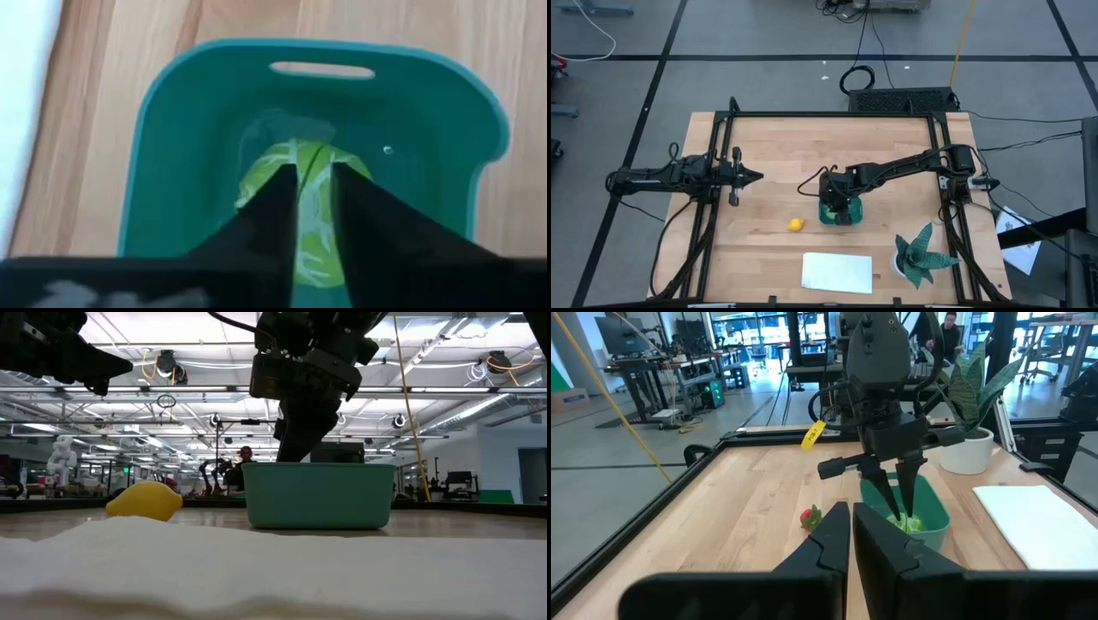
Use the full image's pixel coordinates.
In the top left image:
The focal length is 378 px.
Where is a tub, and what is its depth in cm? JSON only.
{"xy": [181, 124], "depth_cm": 12.7}
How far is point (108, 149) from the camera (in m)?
0.180
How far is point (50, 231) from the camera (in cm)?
18.0
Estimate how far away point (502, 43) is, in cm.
15.3
